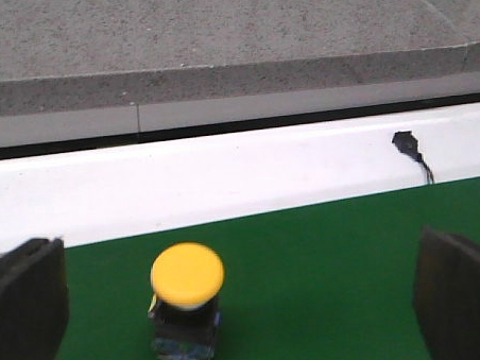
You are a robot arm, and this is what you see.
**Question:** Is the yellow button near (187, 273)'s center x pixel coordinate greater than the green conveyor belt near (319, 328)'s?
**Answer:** No

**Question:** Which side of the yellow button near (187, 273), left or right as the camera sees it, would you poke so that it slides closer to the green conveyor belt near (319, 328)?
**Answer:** Left

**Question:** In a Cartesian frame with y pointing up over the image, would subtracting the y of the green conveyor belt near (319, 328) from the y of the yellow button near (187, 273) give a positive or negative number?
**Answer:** Positive

